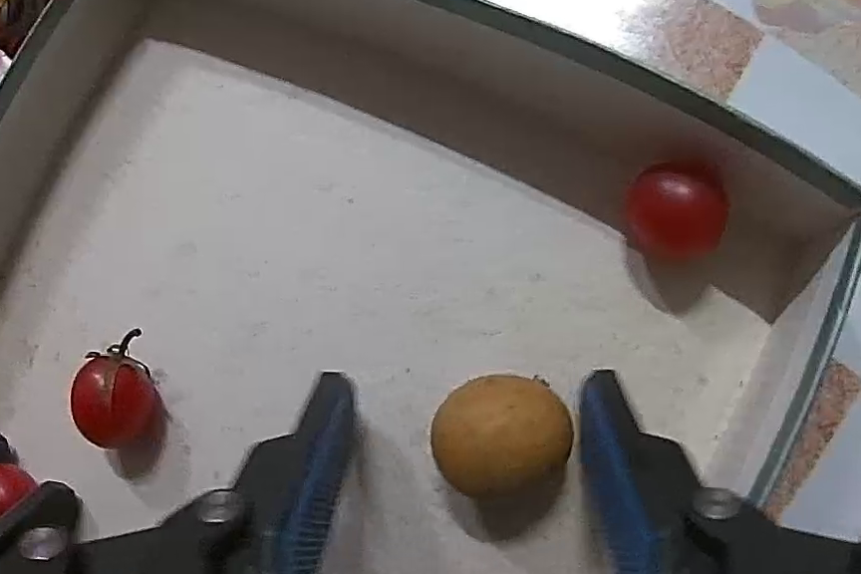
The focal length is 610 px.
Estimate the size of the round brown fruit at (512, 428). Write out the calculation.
Actual size ≈ 2.7 cm
Endpoints: (433, 455), (567, 410)
Size in pixels = sqrt((567 - 433)^2 + (455 - 410)^2) = 141 px
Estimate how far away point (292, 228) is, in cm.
14.5
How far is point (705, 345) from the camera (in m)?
0.126
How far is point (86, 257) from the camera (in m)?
0.154
